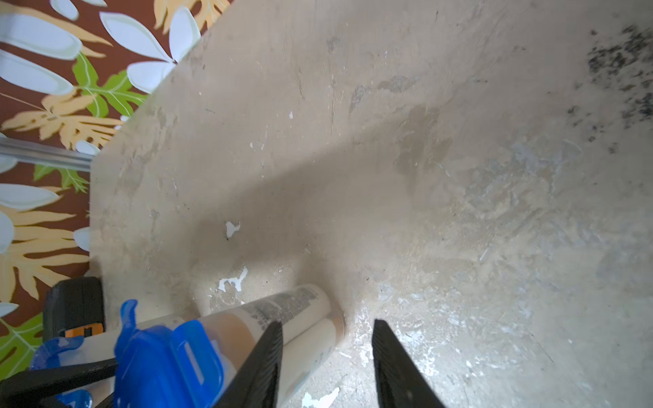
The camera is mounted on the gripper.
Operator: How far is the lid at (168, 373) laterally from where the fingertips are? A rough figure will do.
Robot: 0.08 m to the left.
